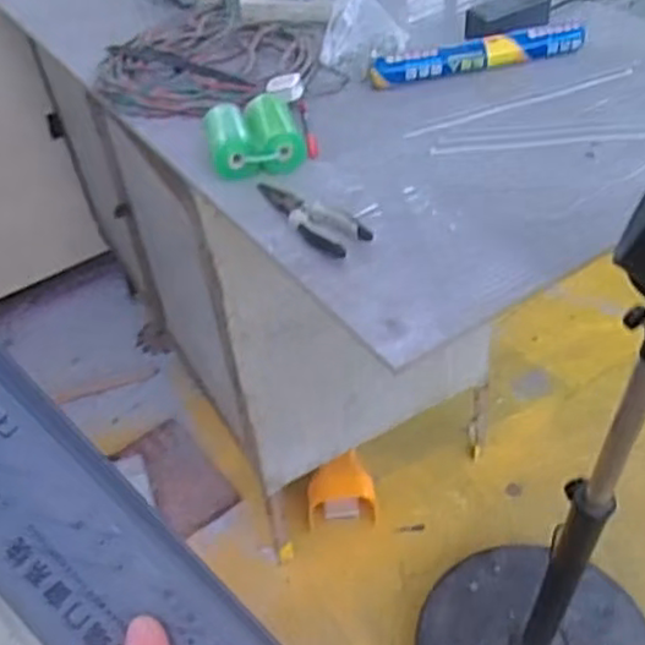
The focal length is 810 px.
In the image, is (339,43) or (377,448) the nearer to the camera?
(339,43)

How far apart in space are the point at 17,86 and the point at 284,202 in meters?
1.379

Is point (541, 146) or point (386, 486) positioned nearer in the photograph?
point (541, 146)

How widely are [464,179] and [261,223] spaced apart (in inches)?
9.78

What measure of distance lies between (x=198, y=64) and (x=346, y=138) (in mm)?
309

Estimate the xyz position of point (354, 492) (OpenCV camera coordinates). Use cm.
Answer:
(6.8, 36.3, 172.5)

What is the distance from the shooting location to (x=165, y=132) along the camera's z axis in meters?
1.147

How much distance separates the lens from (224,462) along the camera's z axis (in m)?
1.862

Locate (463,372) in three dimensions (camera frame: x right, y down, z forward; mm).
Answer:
(264, 94, 1524)

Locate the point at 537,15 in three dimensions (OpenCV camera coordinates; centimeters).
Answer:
(32.2, -45.9, 122.4)

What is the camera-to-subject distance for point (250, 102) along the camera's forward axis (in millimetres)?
1080

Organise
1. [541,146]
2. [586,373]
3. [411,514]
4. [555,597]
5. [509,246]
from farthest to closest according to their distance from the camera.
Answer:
1. [586,373]
2. [411,514]
3. [555,597]
4. [541,146]
5. [509,246]

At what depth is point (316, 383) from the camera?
4.534 ft

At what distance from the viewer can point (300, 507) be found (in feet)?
5.555

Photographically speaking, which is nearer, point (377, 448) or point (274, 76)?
point (274, 76)

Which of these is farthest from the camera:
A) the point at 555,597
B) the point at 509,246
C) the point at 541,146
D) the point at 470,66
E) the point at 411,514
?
the point at 411,514

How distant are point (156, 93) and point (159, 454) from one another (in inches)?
40.87

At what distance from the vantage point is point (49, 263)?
2241 mm

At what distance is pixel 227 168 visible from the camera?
1.009 metres

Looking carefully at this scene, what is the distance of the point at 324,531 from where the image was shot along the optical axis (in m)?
1.687

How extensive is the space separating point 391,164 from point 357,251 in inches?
7.03

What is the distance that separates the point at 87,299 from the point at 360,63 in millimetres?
1331

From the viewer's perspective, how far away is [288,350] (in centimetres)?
129.8
